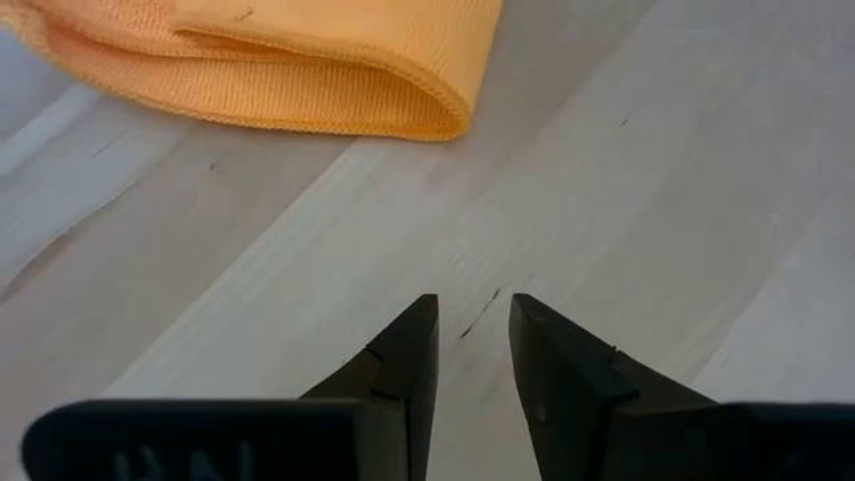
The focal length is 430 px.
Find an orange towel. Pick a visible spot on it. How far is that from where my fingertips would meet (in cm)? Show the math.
Where the fingertips would meet: at (471, 320), depth ≈ 11.0 cm
Orange towel: at (259, 48), depth ≈ 14.3 cm
Forward = object depth - fingertip depth = 14.3 - 11.0 = 3.3 cm
Right of the fingertips ≈ -6.7 cm
Down from the fingertips ≈ -8.4 cm
Straight-line distance = √(forward² + right² + down²) = √(3.3² + (-6.7)² + (-8.4)²) = 11.2 cm
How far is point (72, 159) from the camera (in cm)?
14.4
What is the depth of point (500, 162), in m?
0.149
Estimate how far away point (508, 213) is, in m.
0.145
